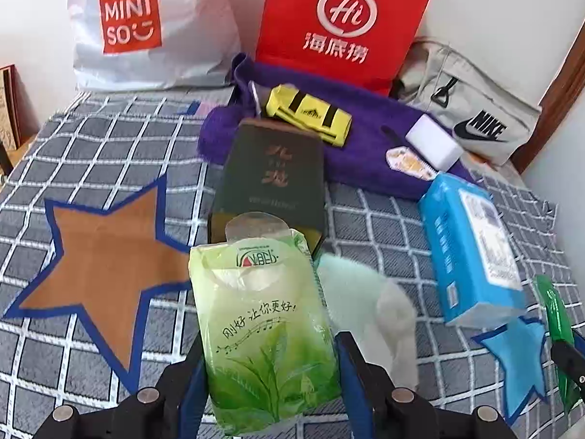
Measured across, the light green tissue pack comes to 4.7cm.
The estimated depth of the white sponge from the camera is 34.9cm.
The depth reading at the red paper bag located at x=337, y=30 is 32.7cm.
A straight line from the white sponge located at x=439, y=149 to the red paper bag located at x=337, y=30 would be 22.5cm long.
